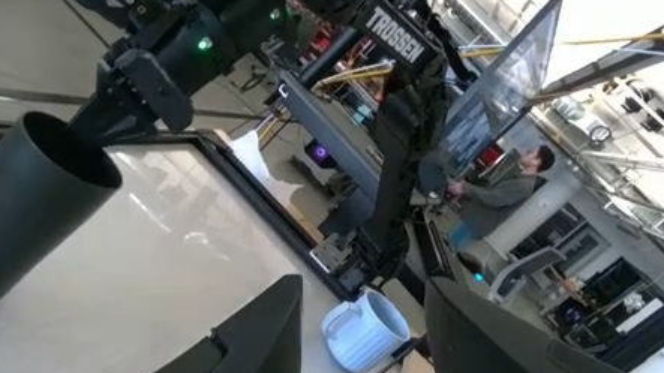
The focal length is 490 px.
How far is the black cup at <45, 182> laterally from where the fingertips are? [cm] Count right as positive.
-18.1
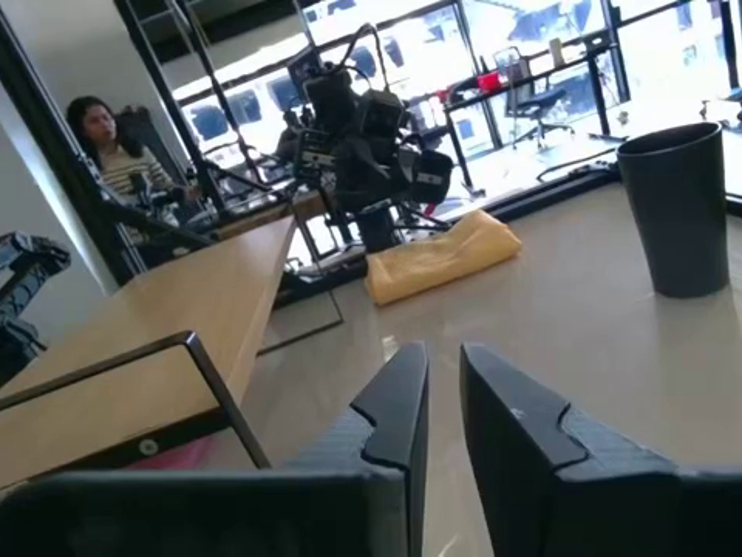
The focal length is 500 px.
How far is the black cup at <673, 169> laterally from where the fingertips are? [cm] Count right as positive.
18.9
